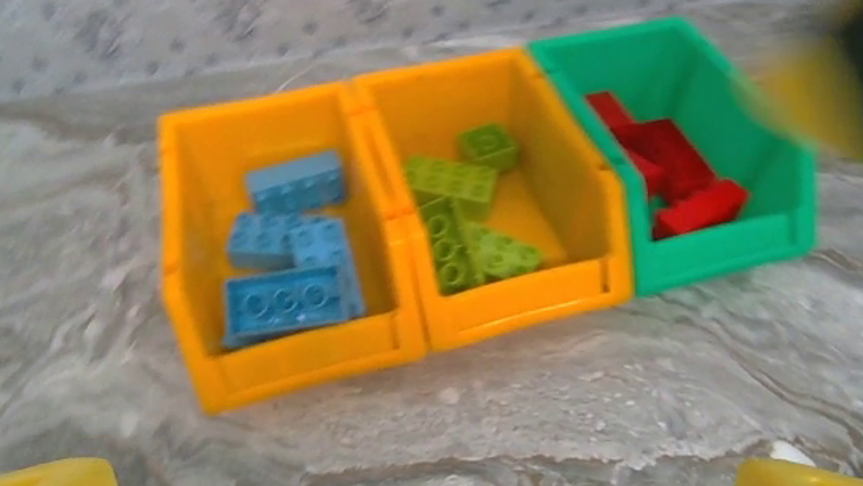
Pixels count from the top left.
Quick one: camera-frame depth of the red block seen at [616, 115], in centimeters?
43.9 centimeters from the camera.
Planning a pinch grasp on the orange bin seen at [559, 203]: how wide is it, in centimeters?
It measures about 12.2 centimeters.
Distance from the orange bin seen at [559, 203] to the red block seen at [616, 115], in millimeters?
The distance is about 95 millimeters.
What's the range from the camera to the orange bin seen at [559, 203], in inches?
Close to 15.5 inches.
